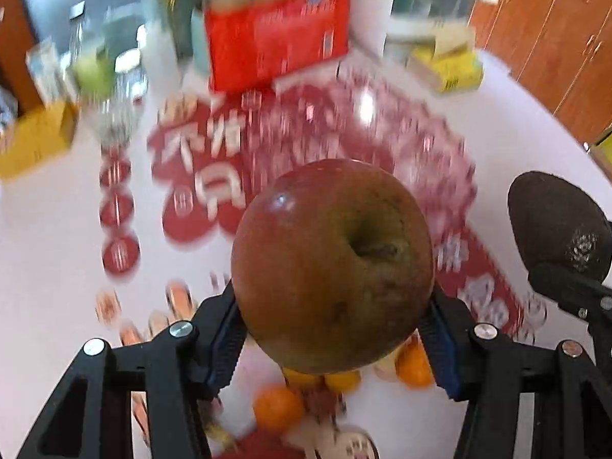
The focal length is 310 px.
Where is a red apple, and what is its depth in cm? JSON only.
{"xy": [331, 252], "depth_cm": 7.2}
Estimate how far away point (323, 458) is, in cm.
21.3
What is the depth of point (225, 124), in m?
0.455
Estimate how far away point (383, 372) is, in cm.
27.1
